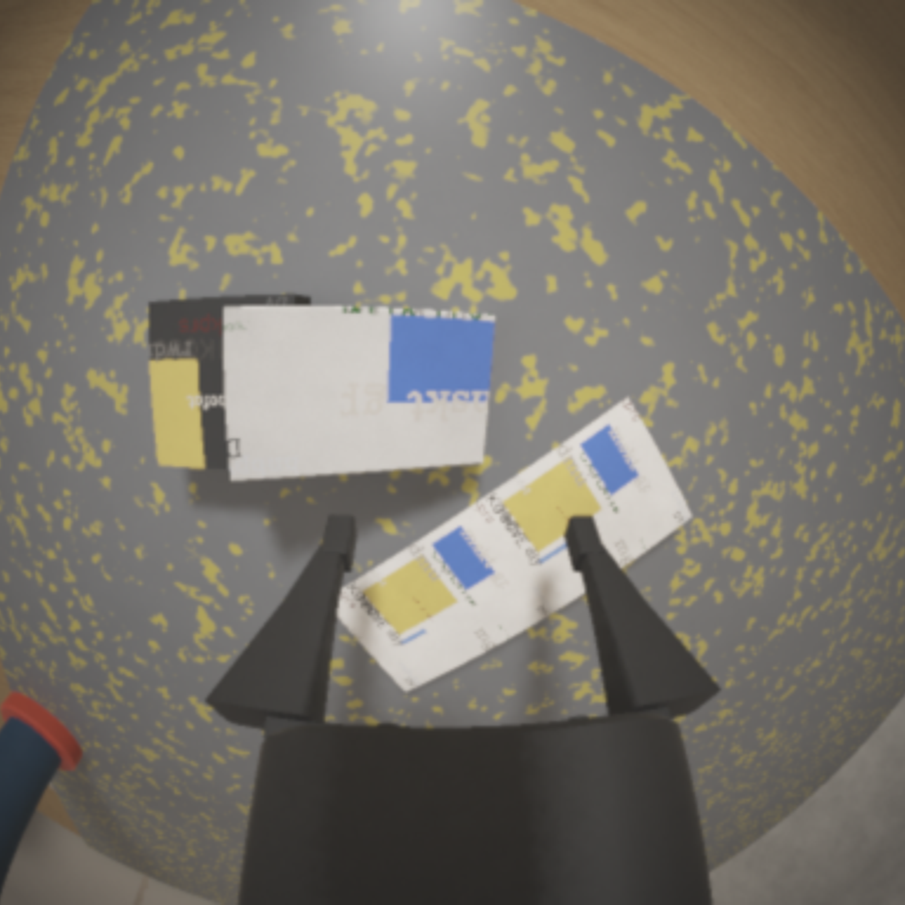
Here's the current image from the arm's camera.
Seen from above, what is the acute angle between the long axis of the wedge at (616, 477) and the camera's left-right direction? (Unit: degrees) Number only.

35

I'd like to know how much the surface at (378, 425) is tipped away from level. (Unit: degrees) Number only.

20

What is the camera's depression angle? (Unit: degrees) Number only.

72

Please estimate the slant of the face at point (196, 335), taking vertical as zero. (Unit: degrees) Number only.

90

